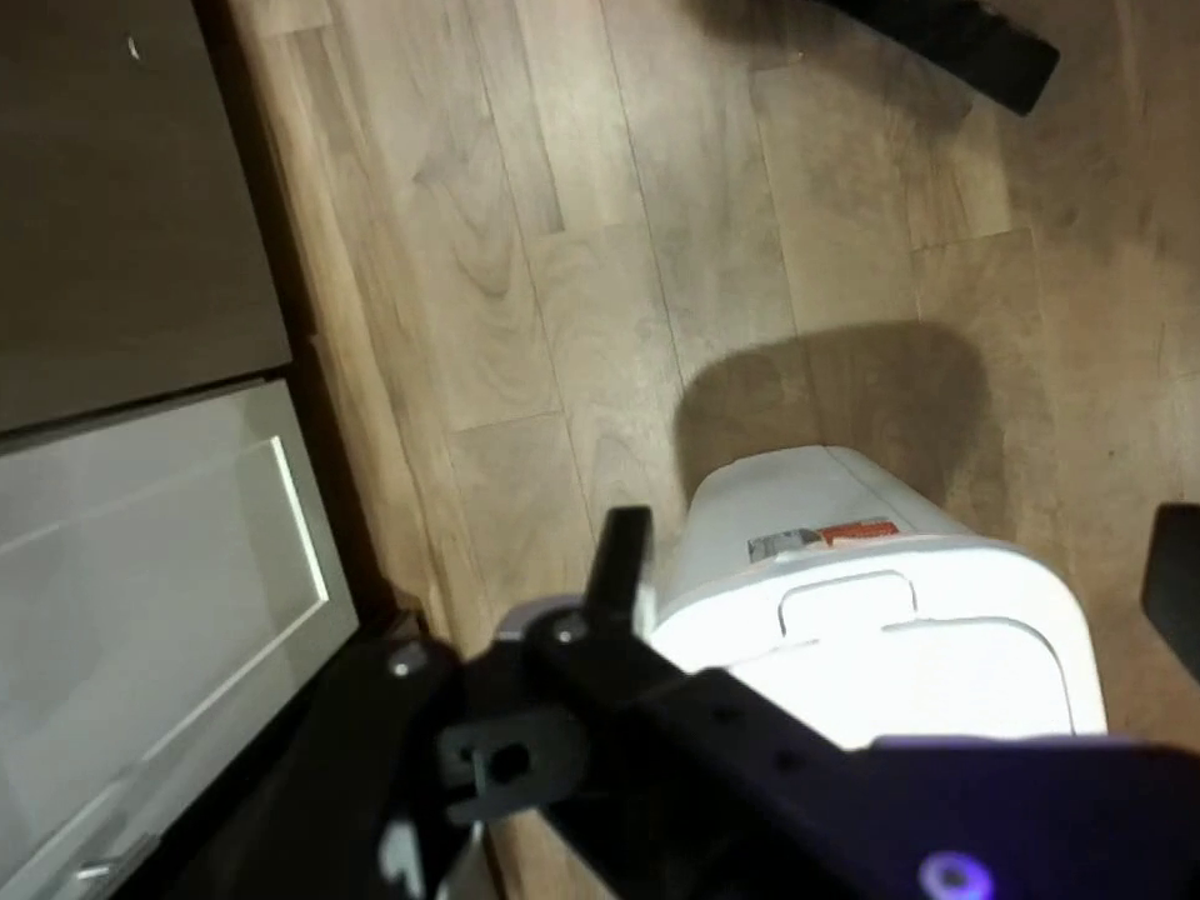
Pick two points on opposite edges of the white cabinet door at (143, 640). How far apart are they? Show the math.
True size ≈ 34.0 cm
Opposite edges: (143, 414), (143, 854)
Apparent size = 854 − 414 = 440 px
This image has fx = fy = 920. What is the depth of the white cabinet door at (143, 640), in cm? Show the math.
Distance from the camera = focal length × true size ÷ apparent size = 920 × 34.0 ÷ 440 = 71.1 cm
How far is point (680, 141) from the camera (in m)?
1.103
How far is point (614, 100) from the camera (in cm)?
109.3
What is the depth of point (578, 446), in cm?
116.3
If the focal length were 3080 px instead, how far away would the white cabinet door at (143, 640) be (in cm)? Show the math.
Distance from the camera = focal length × true size ÷ apparent size = 3080 × 34.0 ÷ 440 = 238.0 cm
